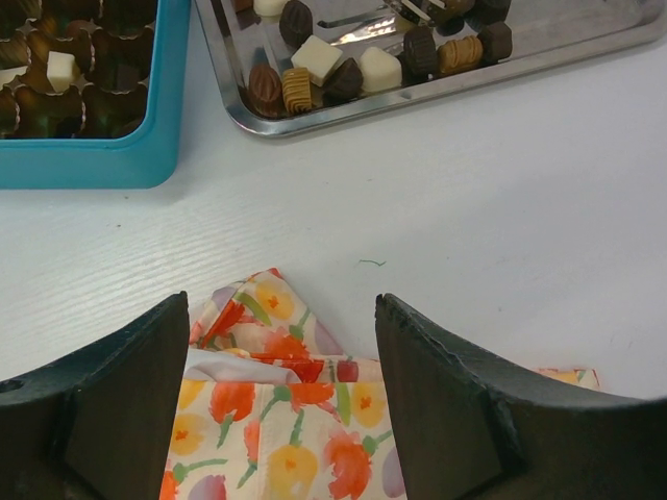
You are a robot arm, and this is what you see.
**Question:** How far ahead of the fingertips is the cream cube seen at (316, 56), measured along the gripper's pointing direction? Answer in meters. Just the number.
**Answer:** 0.225

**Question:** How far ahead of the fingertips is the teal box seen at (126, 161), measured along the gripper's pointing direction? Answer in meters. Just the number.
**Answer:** 0.134

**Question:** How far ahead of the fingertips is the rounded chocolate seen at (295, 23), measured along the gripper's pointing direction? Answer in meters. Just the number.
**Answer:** 0.259

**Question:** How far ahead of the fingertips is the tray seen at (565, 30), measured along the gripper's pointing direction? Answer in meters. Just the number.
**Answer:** 0.265

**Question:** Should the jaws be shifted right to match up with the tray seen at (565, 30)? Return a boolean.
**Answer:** True

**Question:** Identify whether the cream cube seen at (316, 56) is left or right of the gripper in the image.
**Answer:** right

